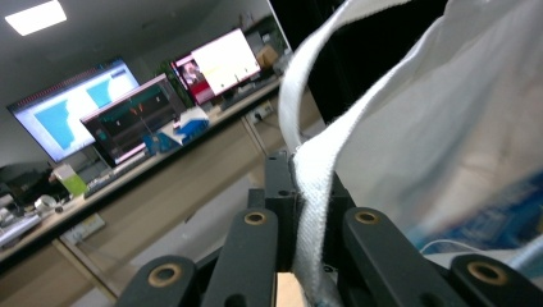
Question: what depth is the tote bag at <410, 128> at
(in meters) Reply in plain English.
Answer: In this image, the depth of the tote bag at <410, 128> is roughly 0.14 metres.

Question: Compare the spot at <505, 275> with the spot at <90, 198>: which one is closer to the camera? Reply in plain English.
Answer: Of the spot at <505, 275> and the spot at <90, 198>, the camera is closer to the spot at <505, 275>.

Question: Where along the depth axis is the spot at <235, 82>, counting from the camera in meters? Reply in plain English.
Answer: As far as I can tell, the spot at <235, 82> is 2.58 metres from the camera.

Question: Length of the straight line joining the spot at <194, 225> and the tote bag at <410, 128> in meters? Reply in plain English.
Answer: Between the spot at <194, 225> and the tote bag at <410, 128>, the distance is 2.21 metres.

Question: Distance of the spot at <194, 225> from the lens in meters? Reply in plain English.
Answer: The depth at the spot at <194, 225> is 2.16 metres.

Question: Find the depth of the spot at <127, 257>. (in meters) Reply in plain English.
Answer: The range from the camera to the spot at <127, 257> is 1.58 metres.

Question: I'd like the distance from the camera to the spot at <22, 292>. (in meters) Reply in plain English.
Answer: The distance between the camera and the spot at <22, 292> comes out to 1.35 metres.

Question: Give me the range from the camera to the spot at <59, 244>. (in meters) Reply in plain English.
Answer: As far as I can tell, the spot at <59, 244> is 1.41 metres from the camera.

